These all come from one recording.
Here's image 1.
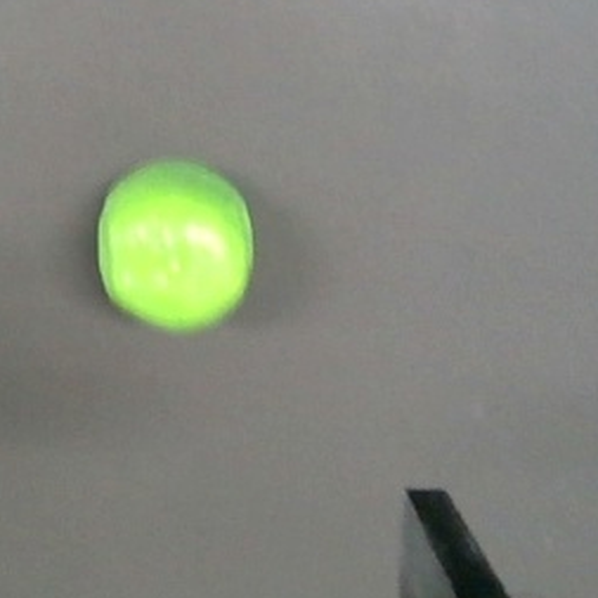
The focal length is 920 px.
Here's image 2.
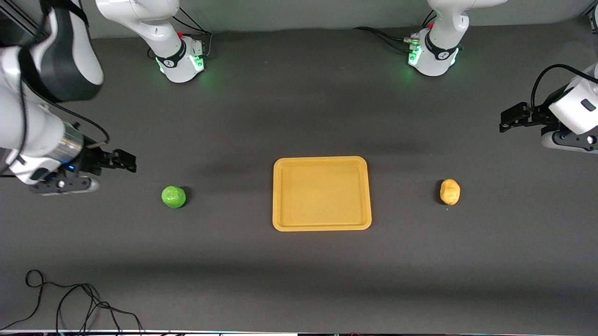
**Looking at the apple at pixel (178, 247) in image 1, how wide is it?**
70 millimeters

